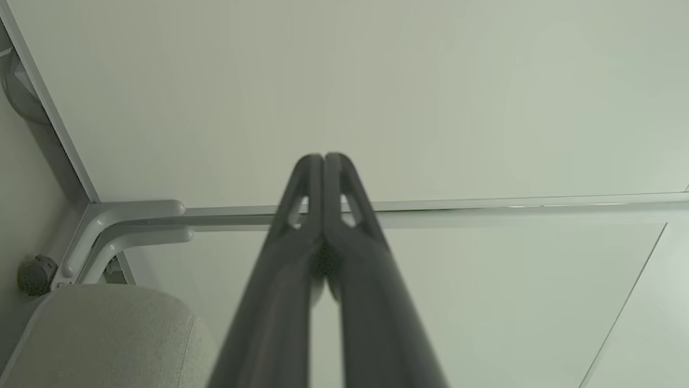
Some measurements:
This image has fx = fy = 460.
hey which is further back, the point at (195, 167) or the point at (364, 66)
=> point at (195, 167)
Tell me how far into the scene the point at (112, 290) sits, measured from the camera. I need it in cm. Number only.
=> 69
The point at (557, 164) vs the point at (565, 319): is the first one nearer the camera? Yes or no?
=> Yes.
